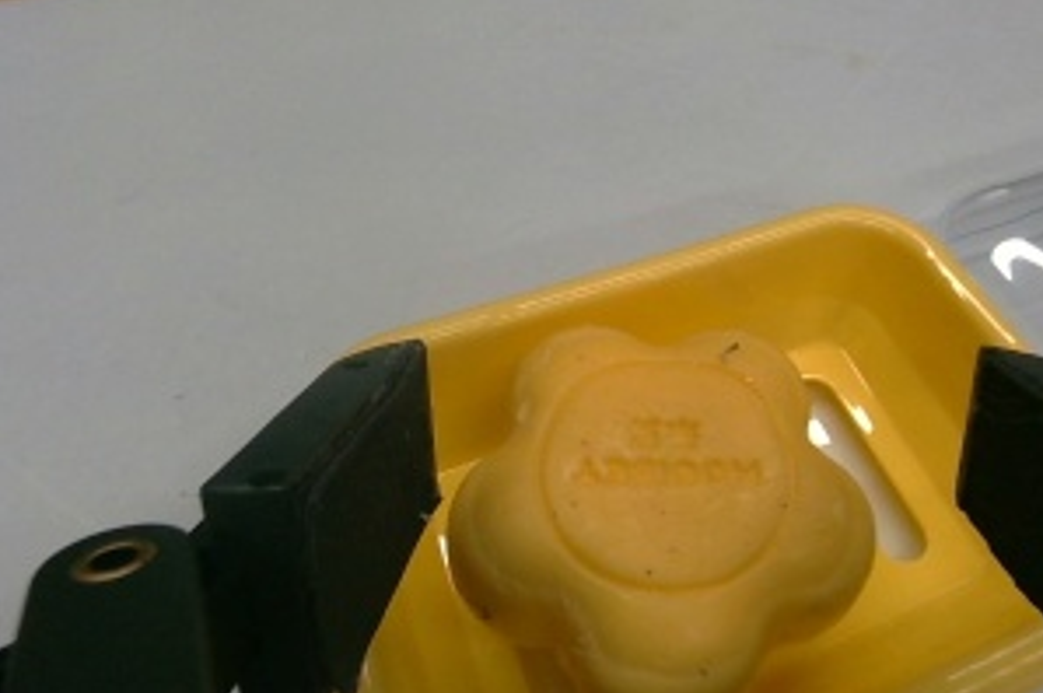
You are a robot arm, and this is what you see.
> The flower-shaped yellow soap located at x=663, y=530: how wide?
about 59 millimeters
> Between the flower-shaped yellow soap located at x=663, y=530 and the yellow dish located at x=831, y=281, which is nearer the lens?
the flower-shaped yellow soap
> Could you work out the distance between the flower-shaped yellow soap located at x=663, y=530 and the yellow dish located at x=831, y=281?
about 80 millimeters
